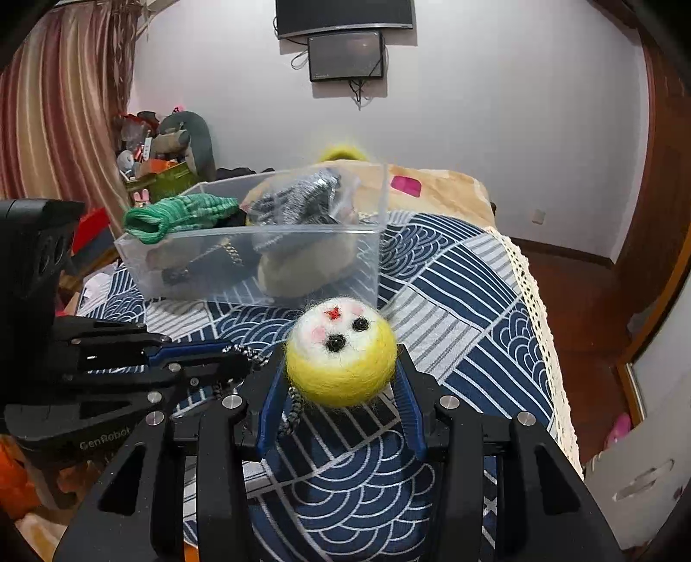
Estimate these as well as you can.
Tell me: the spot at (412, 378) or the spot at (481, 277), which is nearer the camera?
the spot at (412, 378)
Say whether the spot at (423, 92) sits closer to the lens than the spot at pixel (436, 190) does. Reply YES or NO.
NO
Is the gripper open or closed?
The gripper is partly open, with its jaws on either side of a fuzzy ball.
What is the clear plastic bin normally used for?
Storing and carrying things
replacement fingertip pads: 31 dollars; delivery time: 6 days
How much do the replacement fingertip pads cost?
The replacement fingertip pads cost 31 dollars.
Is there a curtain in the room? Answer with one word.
Yes
